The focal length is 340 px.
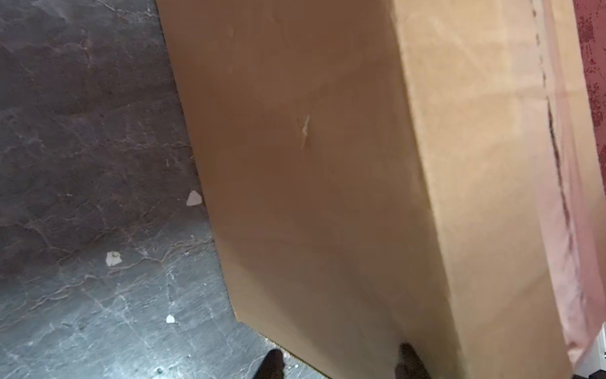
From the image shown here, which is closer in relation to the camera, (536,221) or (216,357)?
(536,221)

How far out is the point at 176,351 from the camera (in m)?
0.203

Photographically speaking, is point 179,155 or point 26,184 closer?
point 26,184

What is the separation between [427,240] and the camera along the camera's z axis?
7.1cm

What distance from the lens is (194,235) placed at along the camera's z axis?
0.690ft

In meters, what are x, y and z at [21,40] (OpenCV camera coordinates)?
(-0.133, -0.067, 0.174)

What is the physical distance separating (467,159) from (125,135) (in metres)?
0.181

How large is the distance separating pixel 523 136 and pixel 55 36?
213 millimetres

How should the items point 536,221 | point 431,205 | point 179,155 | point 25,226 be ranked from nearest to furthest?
1. point 431,205
2. point 536,221
3. point 25,226
4. point 179,155

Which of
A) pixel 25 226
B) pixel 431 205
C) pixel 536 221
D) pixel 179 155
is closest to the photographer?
pixel 431 205

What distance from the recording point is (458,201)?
0.234 feet

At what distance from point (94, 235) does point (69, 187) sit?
25 millimetres

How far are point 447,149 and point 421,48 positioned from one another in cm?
2.0

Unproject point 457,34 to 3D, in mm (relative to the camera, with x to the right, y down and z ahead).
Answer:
(34, -32, 69)

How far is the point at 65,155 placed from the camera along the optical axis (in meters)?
0.181

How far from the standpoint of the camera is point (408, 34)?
0.207ft

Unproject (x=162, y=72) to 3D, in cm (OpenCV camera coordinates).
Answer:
(-8.0, -6.4, 20.5)

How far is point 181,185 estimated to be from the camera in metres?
0.208

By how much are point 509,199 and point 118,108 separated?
193mm

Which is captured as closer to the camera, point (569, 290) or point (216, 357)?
point (569, 290)

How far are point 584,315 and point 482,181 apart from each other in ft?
0.236

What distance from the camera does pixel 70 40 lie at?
0.183 meters

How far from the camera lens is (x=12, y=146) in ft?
0.562
